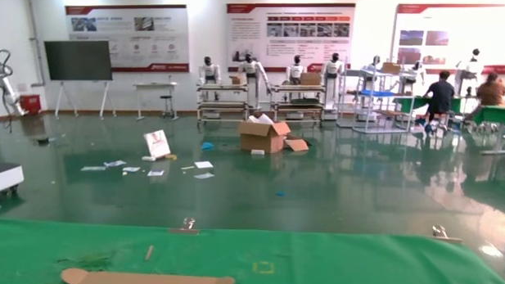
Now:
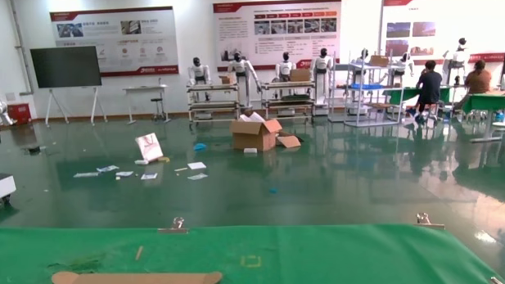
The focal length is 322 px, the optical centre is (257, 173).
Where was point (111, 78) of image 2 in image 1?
[122, 74]
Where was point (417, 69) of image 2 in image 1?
[428, 78]
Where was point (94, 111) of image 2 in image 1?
[104, 105]
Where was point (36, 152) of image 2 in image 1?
[45, 144]
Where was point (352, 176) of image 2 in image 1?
[359, 183]
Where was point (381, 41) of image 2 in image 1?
[394, 48]
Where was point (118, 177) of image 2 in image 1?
[125, 172]
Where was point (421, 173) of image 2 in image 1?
[428, 182]
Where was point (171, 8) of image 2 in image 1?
[185, 7]
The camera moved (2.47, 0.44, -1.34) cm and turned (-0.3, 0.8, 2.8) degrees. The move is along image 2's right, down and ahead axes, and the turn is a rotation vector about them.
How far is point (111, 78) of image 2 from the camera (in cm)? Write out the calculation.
Same point in image 1: (122, 74)
Lens distortion: small
Corrected for the turn = (122, 74) rotated by (0.3, -0.8, -2.8) degrees = (112, 78)
Parallax in x = 112 − 111 = 1 px, too small to triangulate
Depth ≈ 684.4 cm
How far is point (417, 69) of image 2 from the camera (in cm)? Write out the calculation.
Same point in image 1: (428, 78)
Lens distortion: small
Corrected for the turn = (428, 78) rotated by (0.3, -0.8, -2.8) degrees = (418, 69)
Parallax in x = 418 − 417 = 1 px, too small to triangulate
Depth ≈ 639.5 cm
